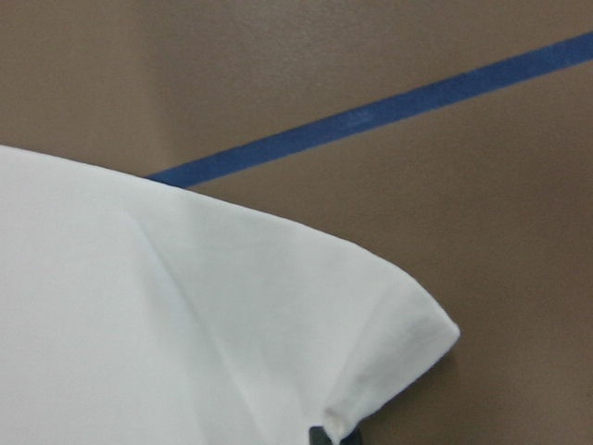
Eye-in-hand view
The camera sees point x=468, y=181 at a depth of 170 millimetres.
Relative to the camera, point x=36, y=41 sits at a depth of 192 millimetres.
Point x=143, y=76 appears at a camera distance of 186 millimetres.
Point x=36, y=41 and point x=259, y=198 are 125 millimetres apart.
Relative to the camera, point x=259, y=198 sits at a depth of 181 millimetres.
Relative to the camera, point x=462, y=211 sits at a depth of 171 millimetres.
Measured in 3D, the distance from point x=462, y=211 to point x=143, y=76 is 146 millimetres.
